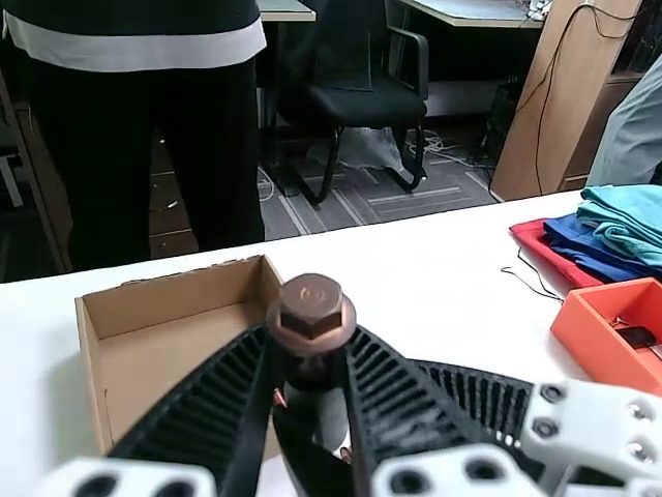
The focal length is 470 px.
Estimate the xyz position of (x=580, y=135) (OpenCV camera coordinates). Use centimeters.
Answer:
(101.2, -45.7, 190.8)

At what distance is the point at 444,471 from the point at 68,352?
394 mm

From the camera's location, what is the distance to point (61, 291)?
17.11 inches

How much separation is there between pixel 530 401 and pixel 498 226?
19.56 inches

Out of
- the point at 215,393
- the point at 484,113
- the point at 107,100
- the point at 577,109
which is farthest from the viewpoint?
the point at 484,113

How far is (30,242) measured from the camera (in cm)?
168.9

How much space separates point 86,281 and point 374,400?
43.3 cm

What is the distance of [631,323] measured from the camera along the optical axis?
46.1cm

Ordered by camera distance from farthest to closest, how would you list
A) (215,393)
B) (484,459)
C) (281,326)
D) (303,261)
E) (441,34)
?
(441,34) → (303,261) → (281,326) → (215,393) → (484,459)

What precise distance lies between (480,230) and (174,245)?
3.503 feet

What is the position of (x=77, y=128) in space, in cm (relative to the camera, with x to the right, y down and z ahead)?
(-44.8, -20.8, 82.4)

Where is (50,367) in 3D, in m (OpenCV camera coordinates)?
(-0.222, 0.094, 0.369)

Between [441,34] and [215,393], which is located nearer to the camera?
[215,393]

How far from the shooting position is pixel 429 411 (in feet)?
0.28

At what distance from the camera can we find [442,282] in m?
0.49

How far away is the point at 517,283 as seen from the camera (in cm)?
50.5

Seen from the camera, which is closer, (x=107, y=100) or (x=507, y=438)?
(x=507, y=438)

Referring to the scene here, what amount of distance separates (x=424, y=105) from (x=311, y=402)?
6.510 ft

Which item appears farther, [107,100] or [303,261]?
[107,100]

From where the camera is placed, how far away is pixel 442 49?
2430 millimetres

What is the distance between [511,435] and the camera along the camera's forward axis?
12.5cm

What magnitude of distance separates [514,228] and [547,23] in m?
1.80

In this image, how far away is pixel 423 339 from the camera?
0.43m
